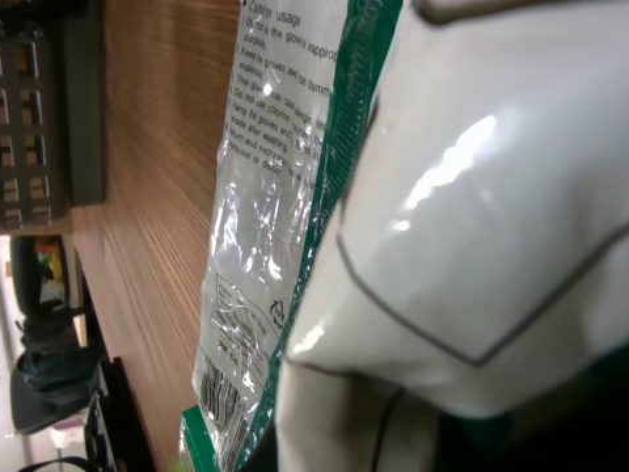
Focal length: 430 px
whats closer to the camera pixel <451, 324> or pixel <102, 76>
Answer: pixel <451, 324>
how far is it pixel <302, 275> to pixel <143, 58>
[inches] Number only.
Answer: 7.9
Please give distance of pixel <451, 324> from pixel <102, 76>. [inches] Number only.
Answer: 15.2
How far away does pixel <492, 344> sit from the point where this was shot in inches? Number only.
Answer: 2.4
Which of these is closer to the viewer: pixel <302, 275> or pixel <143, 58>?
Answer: pixel <302, 275>
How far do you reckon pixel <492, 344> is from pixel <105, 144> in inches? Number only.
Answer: 15.6
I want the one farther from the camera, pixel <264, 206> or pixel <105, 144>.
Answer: pixel <105, 144>
